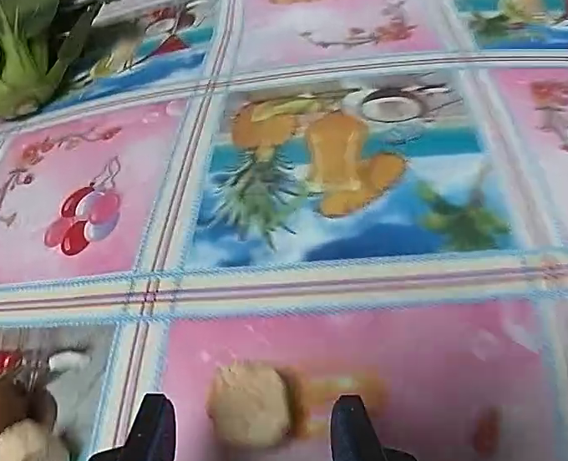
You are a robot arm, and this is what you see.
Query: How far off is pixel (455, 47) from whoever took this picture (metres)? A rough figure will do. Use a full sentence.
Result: The scene depth at pixel (455, 47) is 0.27 m.
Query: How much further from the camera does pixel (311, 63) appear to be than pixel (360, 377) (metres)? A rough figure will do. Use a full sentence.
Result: Pixel (311, 63) sits deeper in the scene than pixel (360, 377), by 0.13 m.
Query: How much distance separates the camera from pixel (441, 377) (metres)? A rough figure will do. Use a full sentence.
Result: Pixel (441, 377) sits 0.15 m from the camera.
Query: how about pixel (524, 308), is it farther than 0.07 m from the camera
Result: yes
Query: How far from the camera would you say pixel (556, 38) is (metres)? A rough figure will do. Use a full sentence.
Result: Seen from the camera, pixel (556, 38) lies at a depth of 0.27 m.
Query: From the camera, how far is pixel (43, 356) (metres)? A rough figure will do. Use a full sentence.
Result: Pixel (43, 356) lies at roughly 0.18 m from the camera.
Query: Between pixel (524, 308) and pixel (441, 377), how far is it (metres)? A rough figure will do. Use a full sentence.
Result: Pixel (524, 308) lies at a distance from pixel (441, 377) of about 0.04 m.
